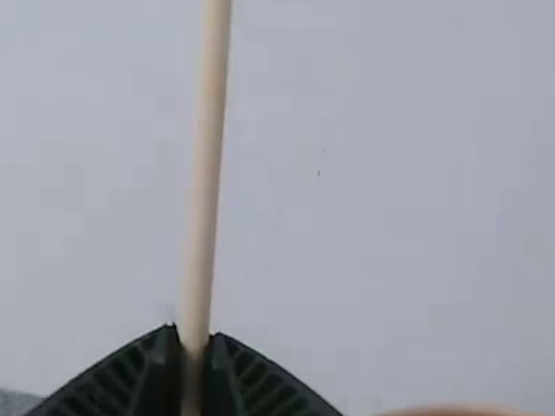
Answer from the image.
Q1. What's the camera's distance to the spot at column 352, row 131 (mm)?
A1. Approx. 365 mm

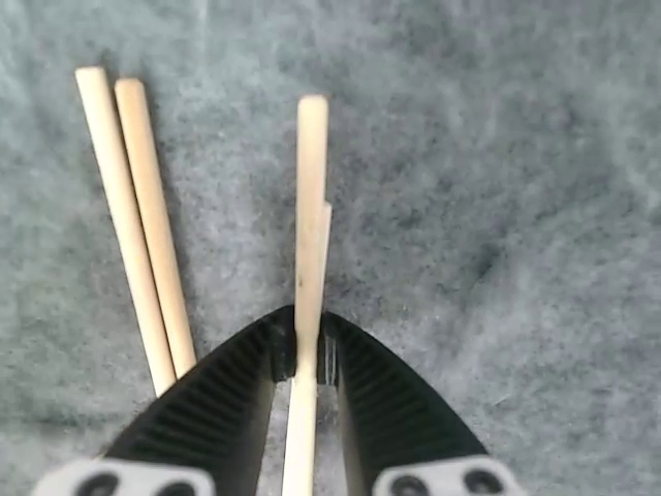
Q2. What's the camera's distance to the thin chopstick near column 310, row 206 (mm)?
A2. Approx. 107 mm

